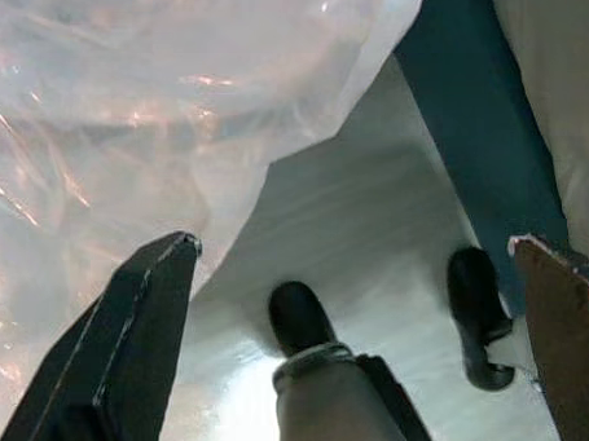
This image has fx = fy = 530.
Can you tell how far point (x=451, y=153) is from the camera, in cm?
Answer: around 66.3 cm
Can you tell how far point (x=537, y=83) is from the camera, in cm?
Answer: around 48.1 cm
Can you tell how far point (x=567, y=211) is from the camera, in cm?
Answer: around 50.0 cm
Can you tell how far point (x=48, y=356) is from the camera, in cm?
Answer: around 7.7 cm
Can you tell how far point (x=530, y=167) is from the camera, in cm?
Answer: around 52.6 cm
